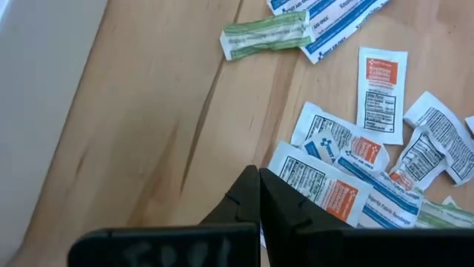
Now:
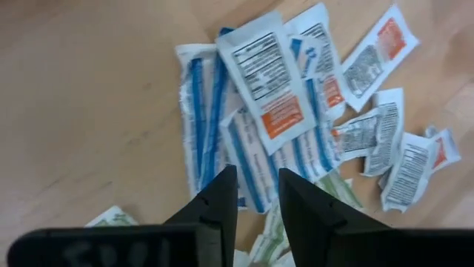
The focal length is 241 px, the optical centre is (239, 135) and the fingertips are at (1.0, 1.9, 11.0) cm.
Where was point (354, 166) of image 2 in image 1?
[441, 183]
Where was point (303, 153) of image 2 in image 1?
[381, 213]
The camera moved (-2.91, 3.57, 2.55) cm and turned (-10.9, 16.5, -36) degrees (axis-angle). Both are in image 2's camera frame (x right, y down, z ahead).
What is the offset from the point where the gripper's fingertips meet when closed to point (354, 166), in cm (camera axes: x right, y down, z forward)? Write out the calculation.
In image 1: (441, 183)
Lens distortion: small
Corrected for the turn = (441, 183) rotated by (10.9, -16.5, 36) degrees = (302, 205)
Shift in x = 302 − 354 = -52 px
Pixels from centre = 302 − 239 = 63 px
Depth = (focal length × move right − pixels from centre × move ahead) ÷ shift = (241 × (-2.91) − 63 × 2.55) ÷ (-52) = (-701.31 − 160.65) ÷ (-52) = -861.96 ÷ (-52) = 16.6 cm
Right of the camera = (x − centre x) × depth ÷ focal length = (354 − 239) × 16.6 ÷ 241 = 7.9 cm
Down from the camera = (y − centre y) × depth ÷ focal length = (166 − 135) × 16.6 ÷ 241 = 2.1 cm
Offset = (right, down, depth) − fingertips = (7.9, 2.1, 16.6) − (1.0, 1.9, 11.0) = (6.9, 0.2, 5.6) cm
Between the fingers? no
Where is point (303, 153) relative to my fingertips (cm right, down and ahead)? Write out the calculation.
In image 1: (381, 213)
Lens distortion: small
Corrected for the turn = (381, 213) rotated by (10.9, -16.5, 36) degrees = (250, 201)
Shift in x = 250 − 303 = -53 px
Pixels from centre = 250 − 239 = 11 px
Depth = (focal length × move right − pixels from centre × move ahead) ÷ shift = (241 × (-2.91) − 11 × 2.55) ÷ (-53) = (-701.31 − 28.05) ÷ (-53) = -729.36 ÷ (-53) = 13.8 cm
Right of the camera = (x − centre x) × depth ÷ focal length = (303 − 239) × 13.8 ÷ 241 = 3.7 cm
Down from the camera = (y − centre y) × depth ÷ focal length = (153 − 135) × 13.8 ÷ 241 = 1.0 cm
Offset = (right, down, depth) − fingertips = (3.7, 1.0, 13.8) − (1.0, 1.9, 11.0) = (2.7, -0.9, 2.8) cm
Between the fingers? no
